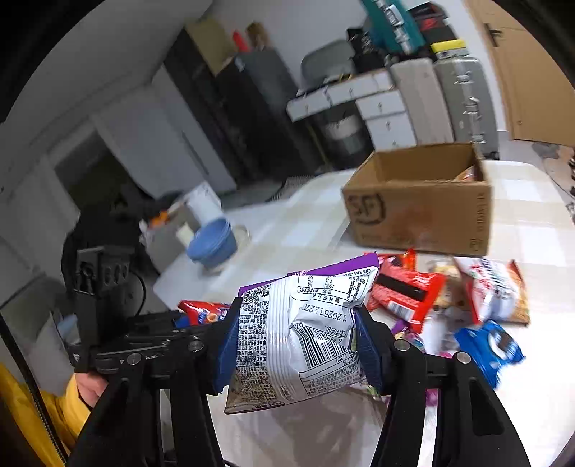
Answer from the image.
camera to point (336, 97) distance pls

I'd estimate 147.2 cm.

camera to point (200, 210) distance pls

I'd estimate 103.6 cm.

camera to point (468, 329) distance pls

I'd estimate 14.2 cm.

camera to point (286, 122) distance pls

I'd estimate 195.7 cm.

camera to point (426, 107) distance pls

I'd estimate 114.1 cm.

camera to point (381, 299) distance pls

I'd estimate 23.3 cm.

